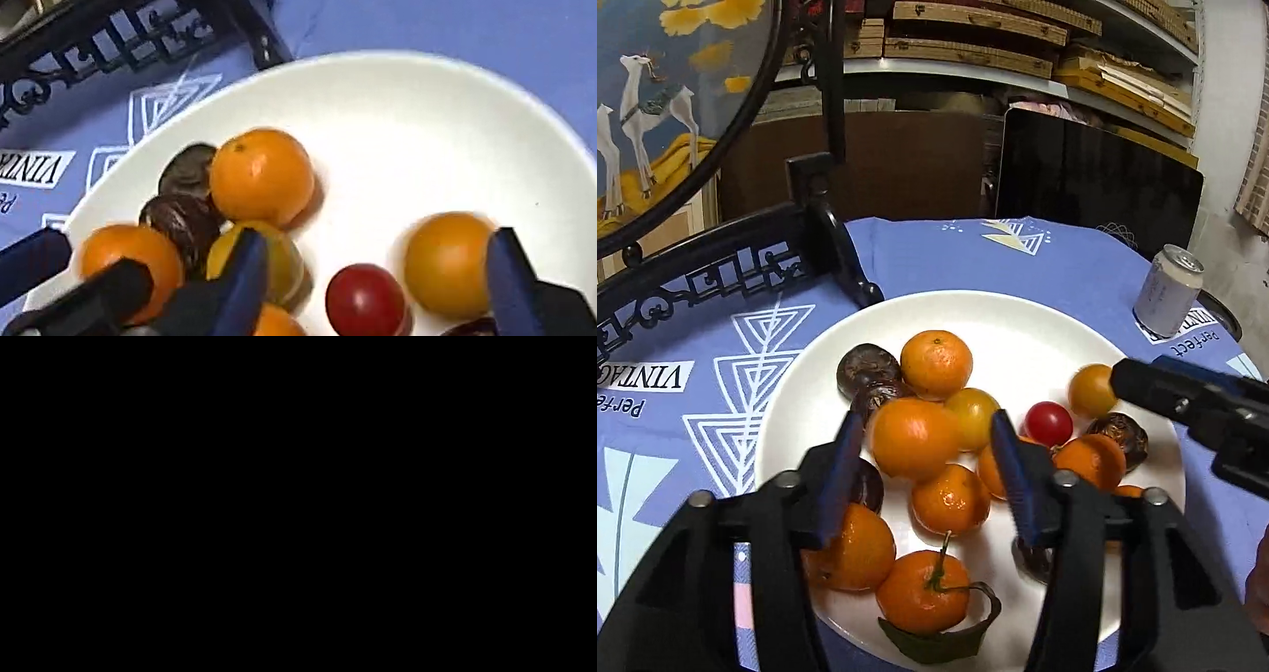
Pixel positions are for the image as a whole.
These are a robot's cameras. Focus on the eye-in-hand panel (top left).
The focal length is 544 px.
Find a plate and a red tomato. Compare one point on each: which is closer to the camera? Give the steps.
Plate: at (551, 157), depth ≈ 18.9 cm
Red tomato: at (364, 303), depth ≈ 16.9 cm
Depths: 16.9 < 18.9
Closer to the camera: red tomato
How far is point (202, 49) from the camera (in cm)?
37.8
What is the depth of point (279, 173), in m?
0.218
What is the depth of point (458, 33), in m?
0.309
